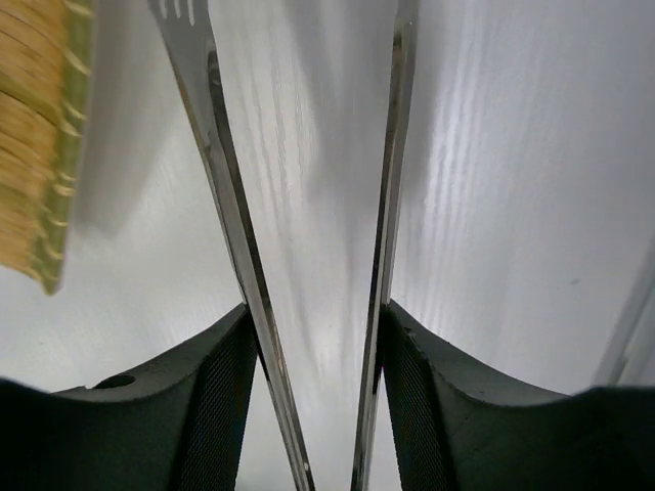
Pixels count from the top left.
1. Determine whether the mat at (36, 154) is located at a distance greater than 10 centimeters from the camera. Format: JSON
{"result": true}
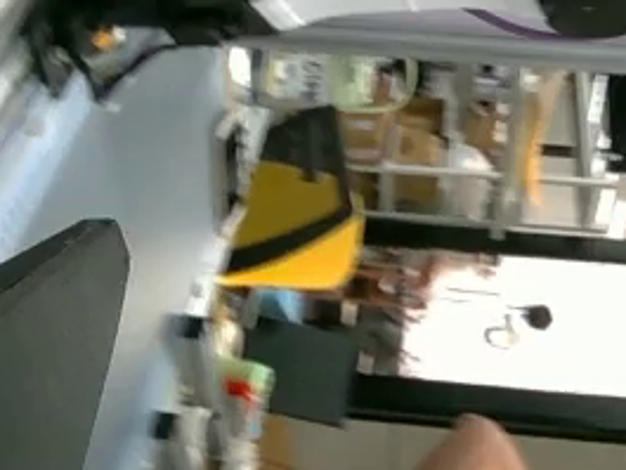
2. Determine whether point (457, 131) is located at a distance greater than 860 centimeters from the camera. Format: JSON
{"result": false}
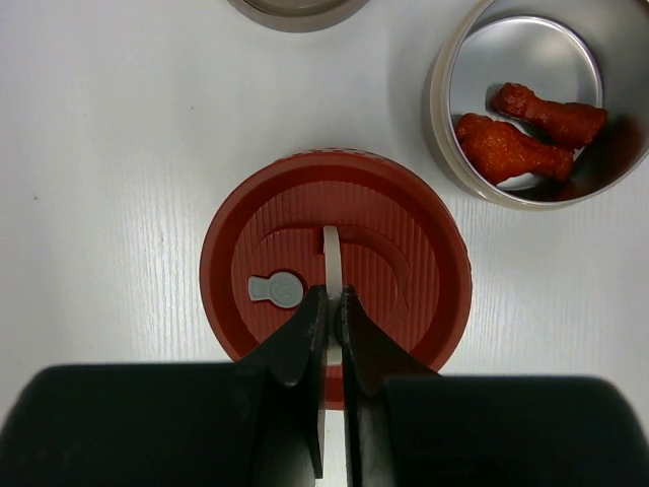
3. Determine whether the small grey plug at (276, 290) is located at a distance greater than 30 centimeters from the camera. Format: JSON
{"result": false}
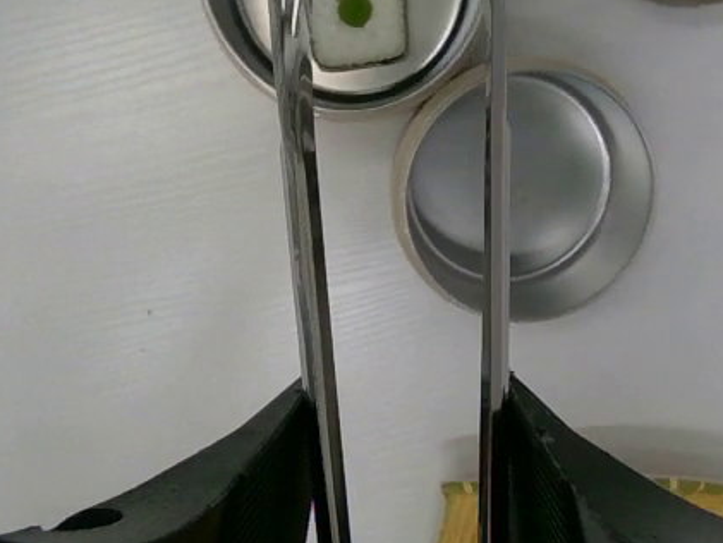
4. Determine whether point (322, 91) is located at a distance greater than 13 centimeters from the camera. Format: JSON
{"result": true}
